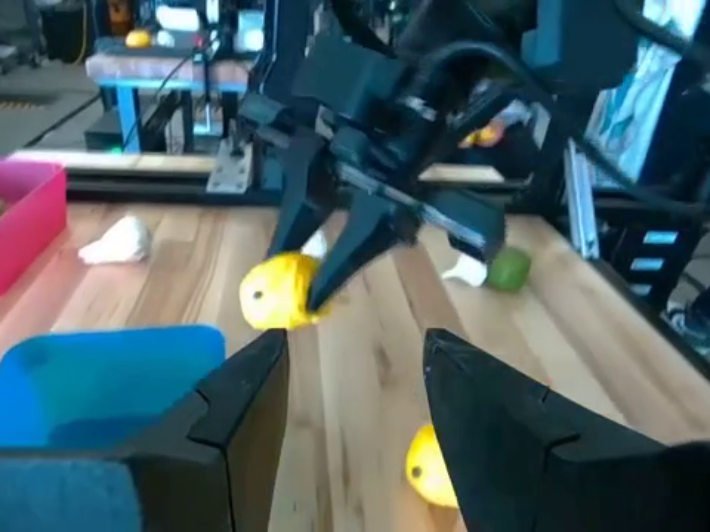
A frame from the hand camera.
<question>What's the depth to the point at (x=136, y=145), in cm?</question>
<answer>Its depth is about 155 cm.</answer>
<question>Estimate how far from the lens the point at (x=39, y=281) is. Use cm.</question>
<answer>Around 43 cm.</answer>
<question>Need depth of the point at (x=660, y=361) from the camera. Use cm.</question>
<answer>The point at (x=660, y=361) sits about 42 cm away.</answer>
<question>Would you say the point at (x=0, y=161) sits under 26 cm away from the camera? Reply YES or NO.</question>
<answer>NO</answer>
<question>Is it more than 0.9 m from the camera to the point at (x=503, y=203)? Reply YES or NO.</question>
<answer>NO</answer>
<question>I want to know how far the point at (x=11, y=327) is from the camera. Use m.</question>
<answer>Close to 0.37 m.</answer>
